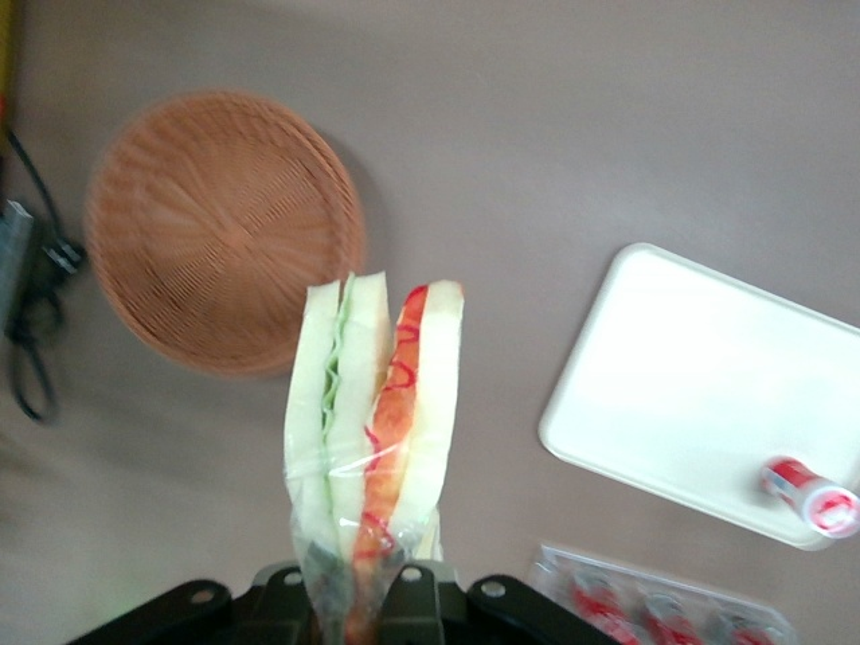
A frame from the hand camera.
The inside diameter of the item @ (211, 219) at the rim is 269mm.
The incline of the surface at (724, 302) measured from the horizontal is 1°.
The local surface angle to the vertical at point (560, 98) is 90°.
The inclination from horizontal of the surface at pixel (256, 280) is 1°.
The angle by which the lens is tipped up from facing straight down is 10°.
